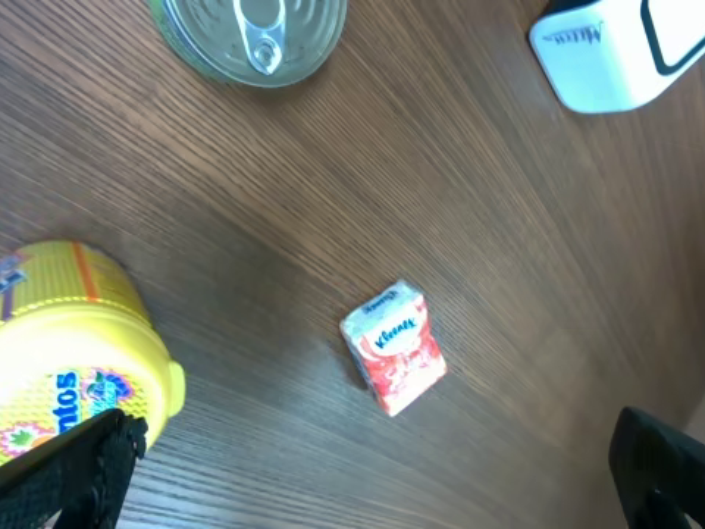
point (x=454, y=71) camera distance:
28.7 centimeters
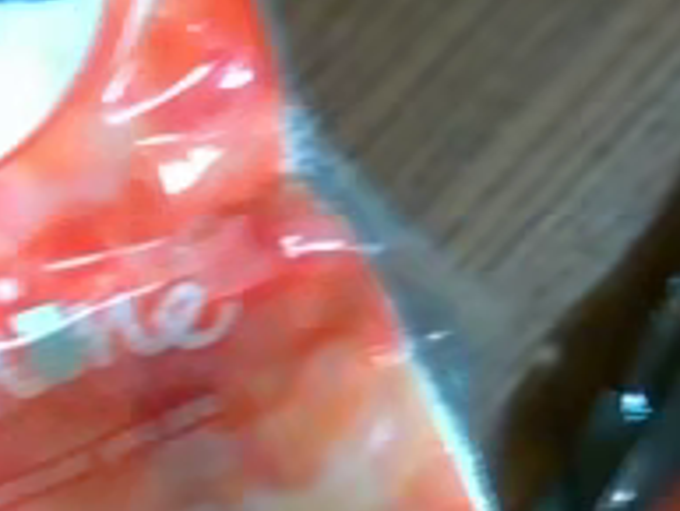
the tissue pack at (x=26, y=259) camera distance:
8.7 centimeters
